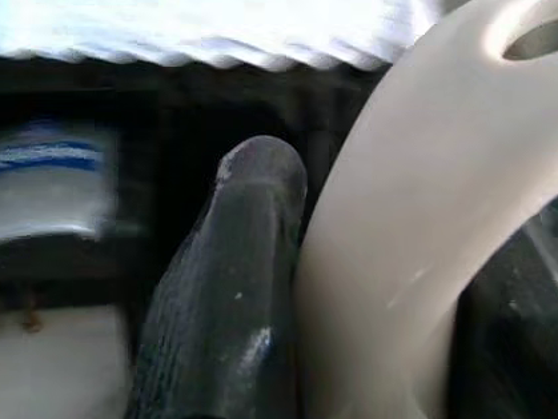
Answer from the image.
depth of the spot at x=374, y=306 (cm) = 6
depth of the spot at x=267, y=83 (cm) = 67
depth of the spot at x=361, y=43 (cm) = 65
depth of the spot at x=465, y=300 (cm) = 6
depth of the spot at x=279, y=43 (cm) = 63
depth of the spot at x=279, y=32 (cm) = 63
